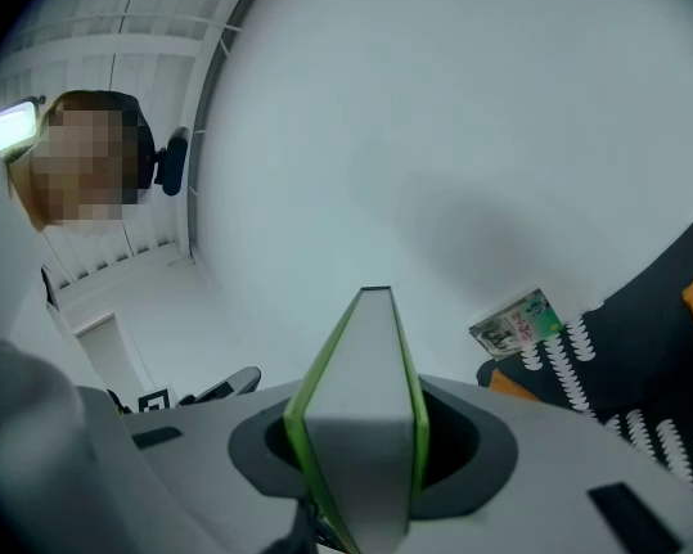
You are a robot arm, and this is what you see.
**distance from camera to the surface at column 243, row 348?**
170.9 cm

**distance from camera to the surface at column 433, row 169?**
41.5 cm

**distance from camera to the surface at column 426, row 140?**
40.0 cm

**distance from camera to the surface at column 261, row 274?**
111.9 cm

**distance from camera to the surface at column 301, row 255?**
83.0 cm

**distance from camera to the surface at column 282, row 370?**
155.3 cm

